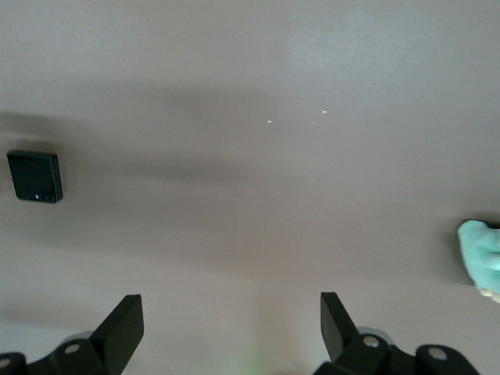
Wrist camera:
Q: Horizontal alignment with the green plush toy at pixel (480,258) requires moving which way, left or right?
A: Right.
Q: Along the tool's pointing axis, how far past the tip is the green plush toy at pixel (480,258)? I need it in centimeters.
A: 26.1 cm.
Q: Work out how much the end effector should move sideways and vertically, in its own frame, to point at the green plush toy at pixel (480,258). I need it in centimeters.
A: Right by 34.6 cm; down by 7.2 cm.
